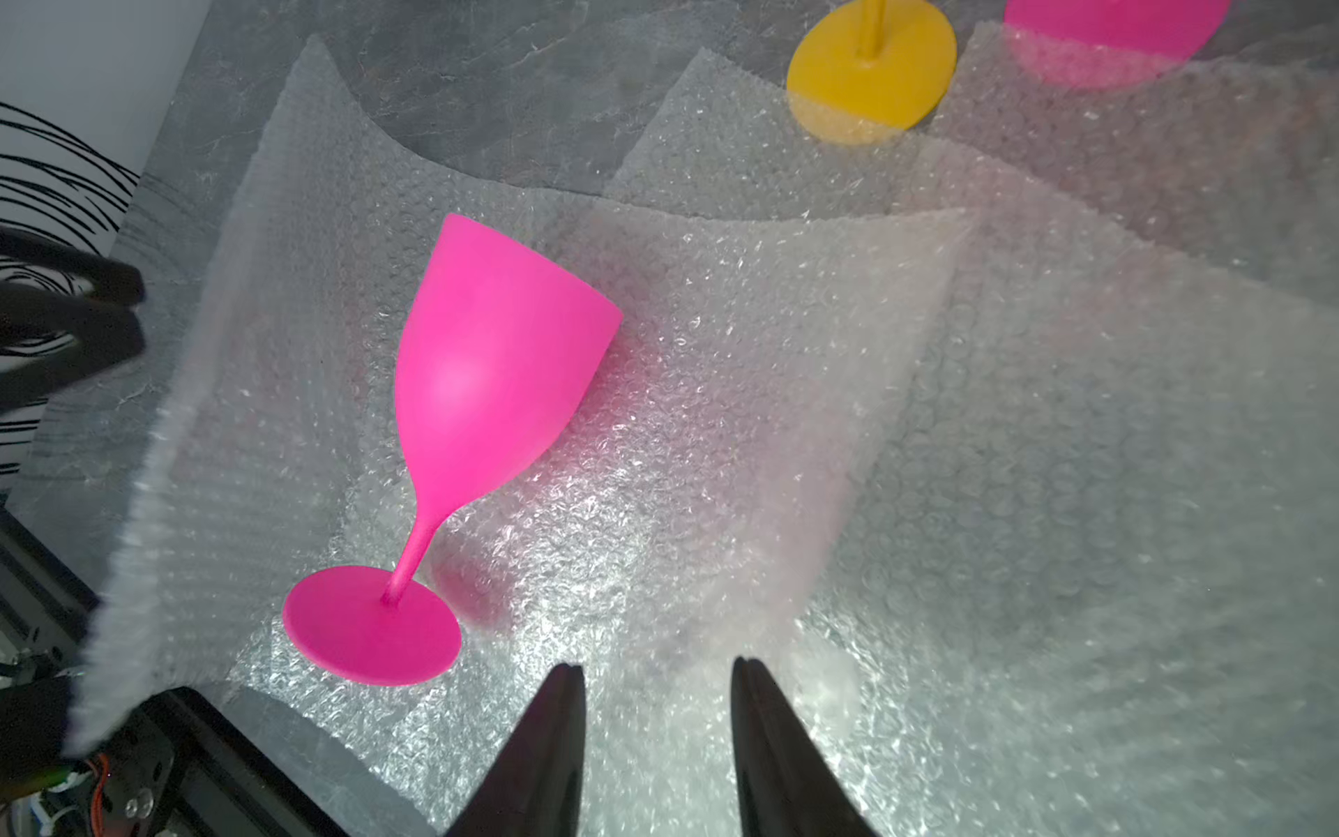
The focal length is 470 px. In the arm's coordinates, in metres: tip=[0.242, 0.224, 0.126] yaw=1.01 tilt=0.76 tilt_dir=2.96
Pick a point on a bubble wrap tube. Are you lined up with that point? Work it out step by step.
Bubble wrap tube: pixel (644, 559)
Going straight down, the gripper lands at: (747, 608)
Offset right in the picture ~ -0.048 m
Offset up in the picture ~ 0.017 m
Picture right, in the arm's axes = (cos(yaw), sin(yaw)) = (cos(1.01), sin(1.01)) = (0.532, 0.847)
Picture up, in the arm's axes = (-sin(yaw), cos(yaw)) = (-0.847, 0.532)
Move = offset right * picture right + offset up * picture up = -0.048 * (0.532, 0.847) + 0.017 * (-0.847, 0.532) = (-0.040, -0.032) m
Target = tip + move = (0.242, 0.224) + (-0.040, -0.032) = (0.202, 0.192) m
Length of the move = sqrt((-0.040)**2 + (-0.032)**2) = 0.051 m
Lined up (within 0.02 m)? 0.051 >= 0.02, so no
